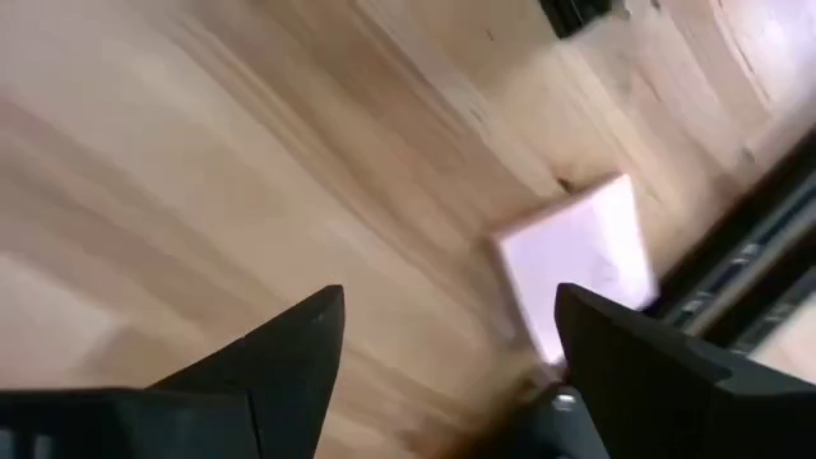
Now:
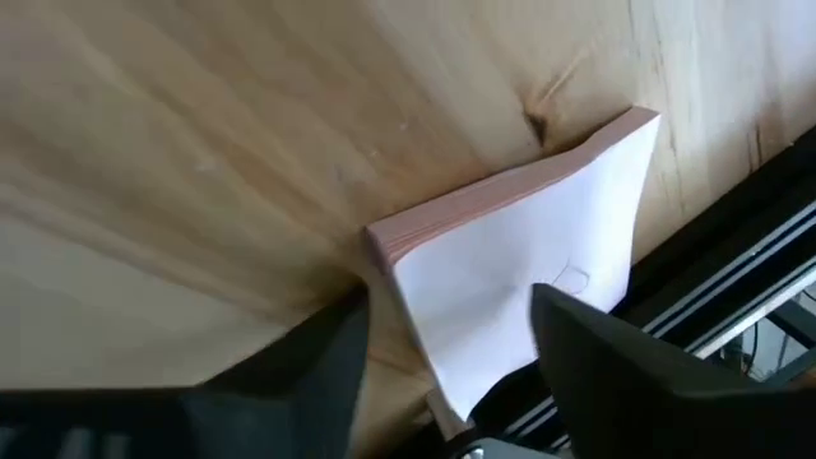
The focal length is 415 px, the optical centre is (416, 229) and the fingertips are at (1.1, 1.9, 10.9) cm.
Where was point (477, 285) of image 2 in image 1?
[549, 269]
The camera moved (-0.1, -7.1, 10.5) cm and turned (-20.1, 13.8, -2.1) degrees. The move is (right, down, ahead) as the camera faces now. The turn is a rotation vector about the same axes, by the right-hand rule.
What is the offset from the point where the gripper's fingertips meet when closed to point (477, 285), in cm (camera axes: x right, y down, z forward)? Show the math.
In image 1: (549, 269)
Lens distortion: small
Corrected for the turn = (549, 269) rotated by (20.1, -13.8, 2.1) degrees = (447, 125)
Disparity in y = 125 - 285 = -160 px
Pixels from centre = 125 - 229 = -104 px
Depth = (focal length · move down - pixels from centre · move ahead) / disparity = (415 · (-7.1) - (-104) · 10.5) / (-160) = (-2946.5 - (-1092)) / (-160) = -1854.5 / (-160) = 11.6 cm
Right of the camera = (x - centre x) · depth / focal length = (477 - 416) · 11.6 / 415 = 1.7 cm
Down from the camera = (y - centre y) · depth / focal length = (285 - 229) · 11.6 / 415 = 1.6 cm
Offset = (right, down, depth) - fingertips = (1.7, 1.6, 11.6) - (1.1, 1.9, 10.9) = (0.6, -0.3, 0.7) cm
Would the fingertips close on that exact spot? maybe
